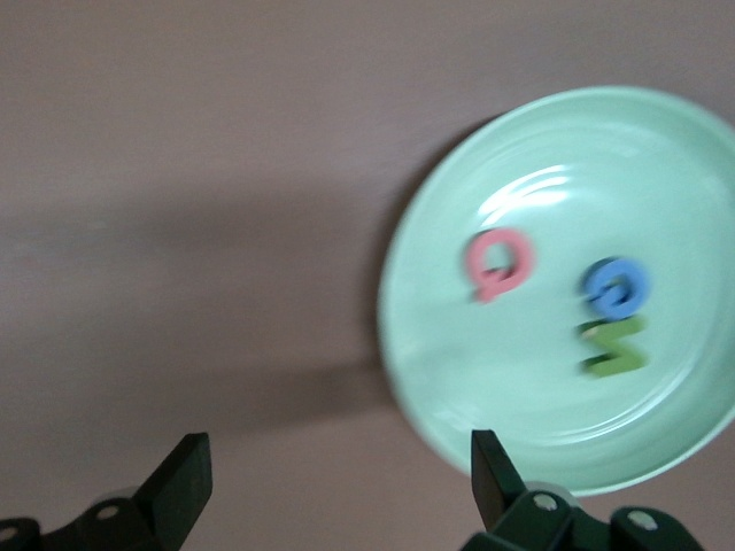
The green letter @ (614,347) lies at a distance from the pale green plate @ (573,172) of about 0.093 metres.
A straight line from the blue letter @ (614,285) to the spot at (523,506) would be 0.159 metres long.
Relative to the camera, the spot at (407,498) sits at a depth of 0.244 metres.
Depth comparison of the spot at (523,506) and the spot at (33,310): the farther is the spot at (33,310).
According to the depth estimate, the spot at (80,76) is 0.198 metres from the camera.
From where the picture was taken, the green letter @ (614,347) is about 0.230 metres away.
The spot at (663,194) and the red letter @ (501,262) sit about 0.085 metres from each other.
